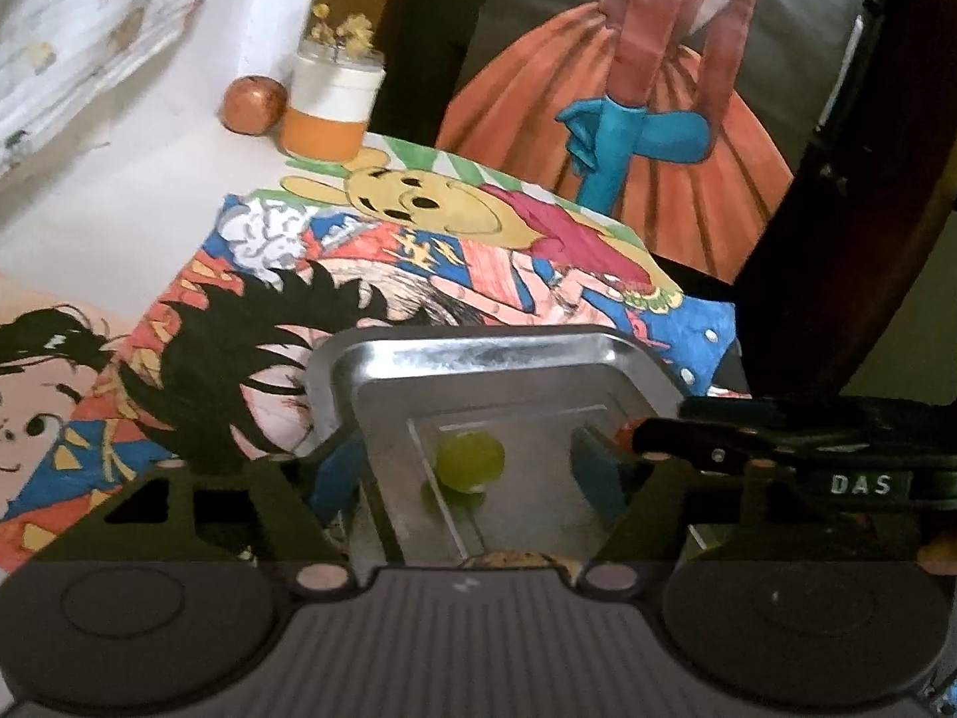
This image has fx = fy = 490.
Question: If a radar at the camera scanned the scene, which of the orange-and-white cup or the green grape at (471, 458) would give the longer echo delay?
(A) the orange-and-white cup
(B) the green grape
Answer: (A)

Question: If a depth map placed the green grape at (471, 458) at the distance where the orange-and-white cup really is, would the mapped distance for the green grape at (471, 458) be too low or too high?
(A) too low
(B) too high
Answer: (B)

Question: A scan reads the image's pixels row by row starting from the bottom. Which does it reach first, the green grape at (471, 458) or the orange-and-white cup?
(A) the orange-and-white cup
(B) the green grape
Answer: (B)

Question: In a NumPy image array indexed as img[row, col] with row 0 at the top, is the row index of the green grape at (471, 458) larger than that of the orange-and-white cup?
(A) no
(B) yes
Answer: (B)

